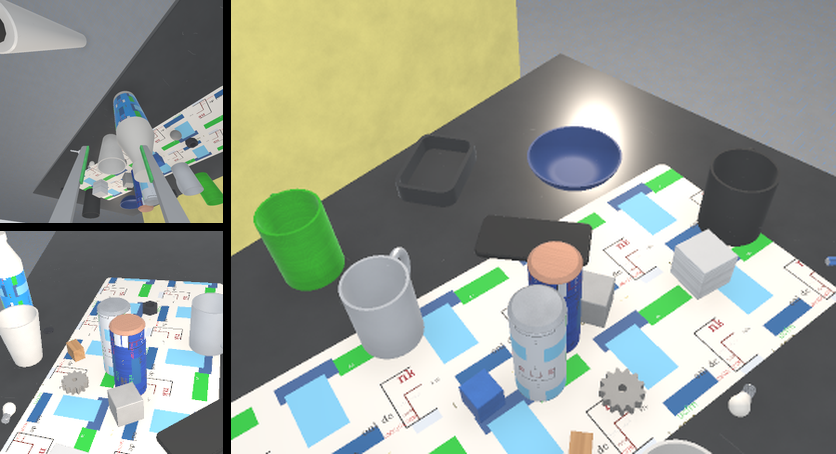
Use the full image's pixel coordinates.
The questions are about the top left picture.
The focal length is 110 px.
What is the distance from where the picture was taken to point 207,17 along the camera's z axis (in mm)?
206

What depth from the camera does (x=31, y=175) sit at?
1.785m

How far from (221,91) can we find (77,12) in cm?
94.9

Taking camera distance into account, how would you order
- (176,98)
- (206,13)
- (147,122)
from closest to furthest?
1. (147,122)
2. (206,13)
3. (176,98)

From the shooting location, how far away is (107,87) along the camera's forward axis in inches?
40.99

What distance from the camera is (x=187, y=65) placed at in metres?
0.251

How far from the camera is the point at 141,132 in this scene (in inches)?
6.08

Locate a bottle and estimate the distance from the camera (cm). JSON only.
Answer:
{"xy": [132, 131], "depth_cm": 15.6}

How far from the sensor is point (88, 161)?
1.412 feet

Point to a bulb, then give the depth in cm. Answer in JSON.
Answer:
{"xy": [91, 164], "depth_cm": 41.1}

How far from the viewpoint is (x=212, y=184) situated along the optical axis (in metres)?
0.453

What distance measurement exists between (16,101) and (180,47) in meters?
1.402

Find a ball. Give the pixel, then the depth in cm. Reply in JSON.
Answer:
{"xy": [175, 135], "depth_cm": 33.1}

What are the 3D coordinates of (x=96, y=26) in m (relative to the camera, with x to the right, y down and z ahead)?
(-0.113, -0.627, 0.794)

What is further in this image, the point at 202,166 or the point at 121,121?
the point at 202,166

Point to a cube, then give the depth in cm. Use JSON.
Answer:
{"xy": [159, 160], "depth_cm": 39.3}

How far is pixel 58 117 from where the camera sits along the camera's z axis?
120.1 cm

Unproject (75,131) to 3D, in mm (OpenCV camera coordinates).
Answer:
(-445, 241, 1315)

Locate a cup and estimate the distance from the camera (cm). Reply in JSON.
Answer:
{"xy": [109, 152], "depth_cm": 28.2}

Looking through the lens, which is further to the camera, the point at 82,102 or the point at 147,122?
the point at 82,102

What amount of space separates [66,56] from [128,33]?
0.523 meters

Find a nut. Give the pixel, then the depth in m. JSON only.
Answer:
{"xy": [191, 141], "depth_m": 0.365}

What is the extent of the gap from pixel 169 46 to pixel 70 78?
0.920 meters
